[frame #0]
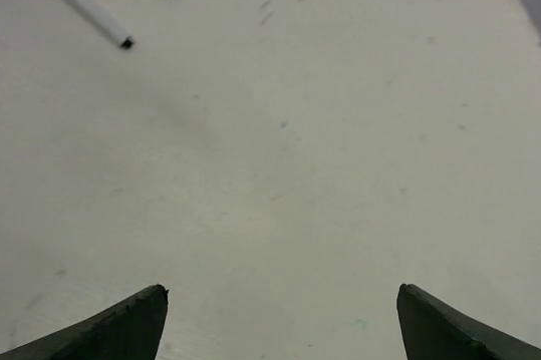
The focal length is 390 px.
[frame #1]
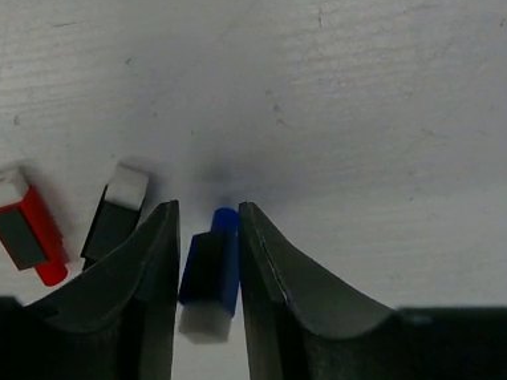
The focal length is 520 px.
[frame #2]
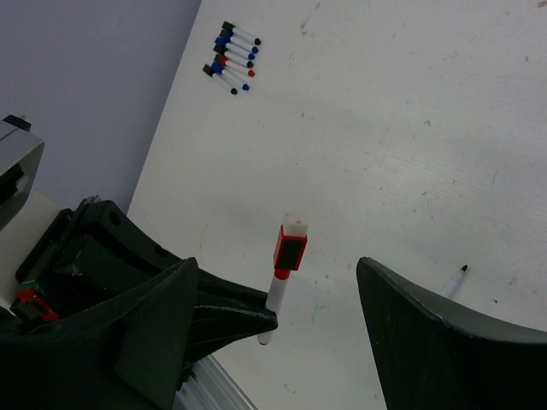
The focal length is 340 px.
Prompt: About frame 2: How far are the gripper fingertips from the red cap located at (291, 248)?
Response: 2.0 centimeters

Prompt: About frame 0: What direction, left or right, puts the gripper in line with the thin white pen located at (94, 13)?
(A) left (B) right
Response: (A) left

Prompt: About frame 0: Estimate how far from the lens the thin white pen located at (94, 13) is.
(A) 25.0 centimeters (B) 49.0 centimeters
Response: (A) 25.0 centimeters

